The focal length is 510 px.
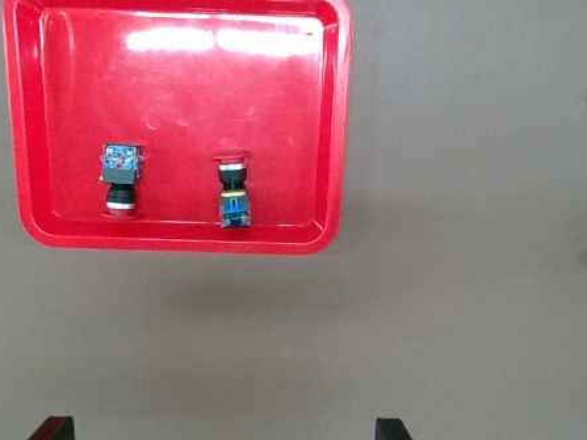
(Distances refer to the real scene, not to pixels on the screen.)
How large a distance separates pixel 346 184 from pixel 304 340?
186 mm

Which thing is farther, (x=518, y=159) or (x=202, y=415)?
(x=202, y=415)

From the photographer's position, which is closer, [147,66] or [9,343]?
[147,66]

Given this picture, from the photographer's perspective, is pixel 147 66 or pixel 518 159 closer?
pixel 147 66

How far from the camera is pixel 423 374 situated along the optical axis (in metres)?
0.607

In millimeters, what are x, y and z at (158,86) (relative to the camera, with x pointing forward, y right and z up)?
(516, -139, 137)

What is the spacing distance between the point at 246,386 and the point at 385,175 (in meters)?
0.293

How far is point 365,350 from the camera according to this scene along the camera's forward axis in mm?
595

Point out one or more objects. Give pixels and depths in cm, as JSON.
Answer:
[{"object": "red tray", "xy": [177, 47], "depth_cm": 50.9}]

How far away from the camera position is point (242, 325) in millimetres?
578

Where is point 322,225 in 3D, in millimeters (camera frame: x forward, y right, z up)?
(536, 29, -6)

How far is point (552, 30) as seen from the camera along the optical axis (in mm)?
533

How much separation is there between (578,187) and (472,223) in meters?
0.120

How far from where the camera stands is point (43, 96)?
50.8cm

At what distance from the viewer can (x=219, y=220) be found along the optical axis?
0.550 m

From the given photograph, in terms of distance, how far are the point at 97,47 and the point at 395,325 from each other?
43.9cm

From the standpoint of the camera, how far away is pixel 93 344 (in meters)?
0.571

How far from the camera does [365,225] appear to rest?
56.3 cm
